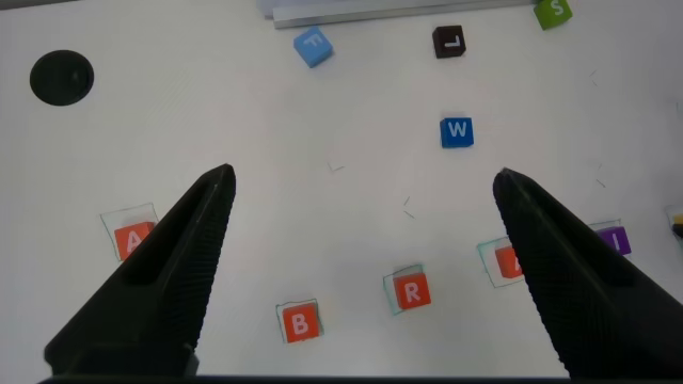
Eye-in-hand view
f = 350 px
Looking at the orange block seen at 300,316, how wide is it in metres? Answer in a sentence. My estimate is 0.030 m.
